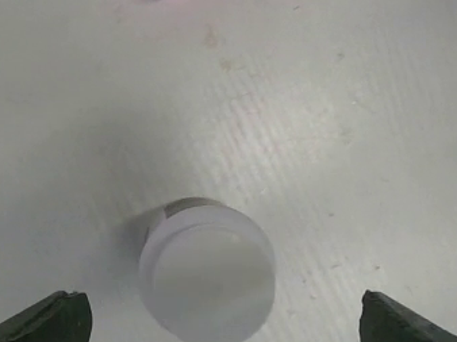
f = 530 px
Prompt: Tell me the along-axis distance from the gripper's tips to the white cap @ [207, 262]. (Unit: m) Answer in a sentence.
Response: The gripper's remaining advance to be level with the white cap @ [207, 262] is 0.02 meters.

